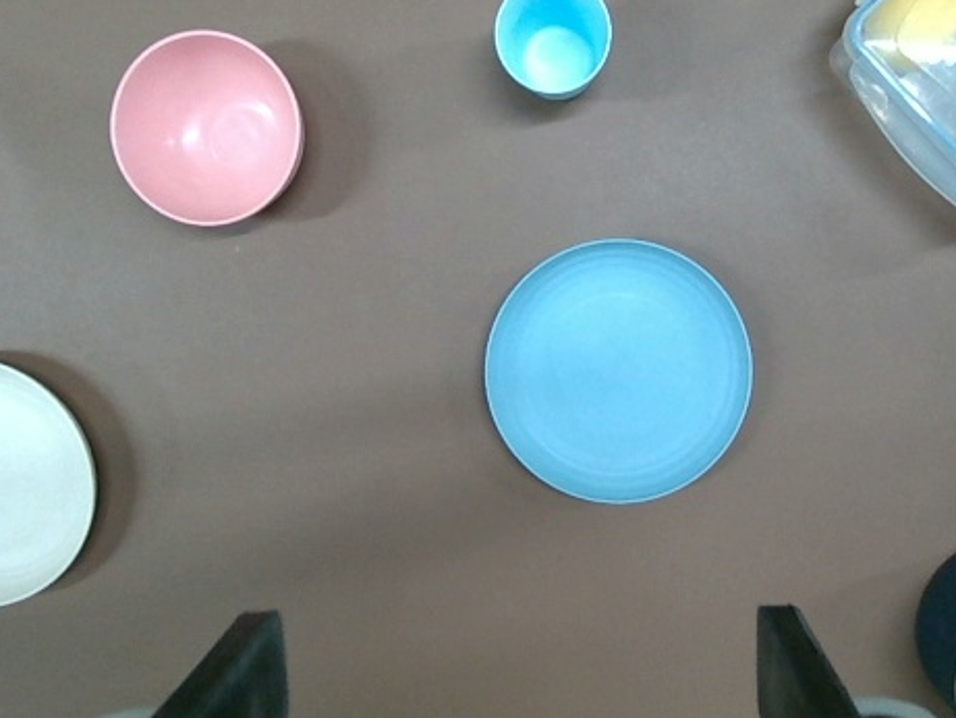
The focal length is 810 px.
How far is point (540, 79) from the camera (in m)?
0.58
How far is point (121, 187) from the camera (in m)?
0.61
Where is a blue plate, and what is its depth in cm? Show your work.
Location: (621, 353)
Opposite edges: (486, 371), (751, 371)
Apparent size = 751 - 486 = 265 px
Actual size ≈ 20.0 cm
Distance from the camera = focal length · actual size / apparent size = 810 · 20.0 / 265 = 61.1 cm
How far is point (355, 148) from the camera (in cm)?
60.0
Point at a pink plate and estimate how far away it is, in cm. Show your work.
Location: (206, 111)
Opposite edges: (206, 32), (206, 225)
Apparent size = 225 - 32 = 193 px
Actual size ≈ 13.3 cm
Distance from the camera = focal length · actual size / apparent size = 810 · 13.3 / 193 = 55.8 cm
